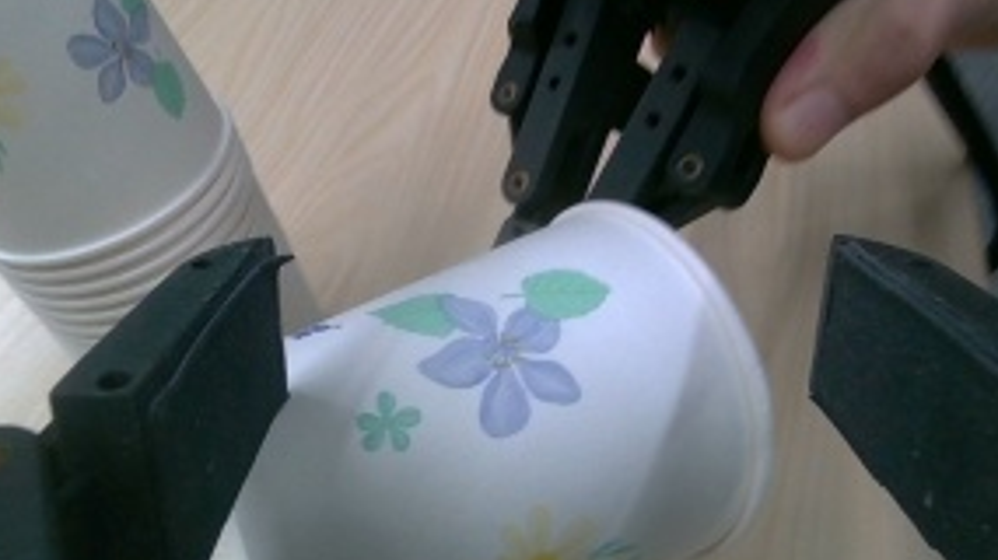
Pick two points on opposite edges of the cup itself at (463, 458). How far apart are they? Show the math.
Real span ~ 7.1 cm
Edges: (249, 555), (744, 332)
Apparent span = sqrt((744 - 249)**2 + (555 - 332)**2) = 543 px
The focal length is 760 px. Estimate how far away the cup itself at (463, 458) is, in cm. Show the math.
Distance from the camera = focal length * real span / apparent span = 760 * 7.1 / 543 = 9.9 cm
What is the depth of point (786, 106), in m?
0.140
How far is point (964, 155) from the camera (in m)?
0.296
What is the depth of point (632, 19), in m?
0.169
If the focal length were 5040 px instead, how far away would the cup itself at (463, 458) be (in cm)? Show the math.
Distance from the camera = focal length * real span / apparent span = 5040 * 7.1 / 543 = 65.9 cm
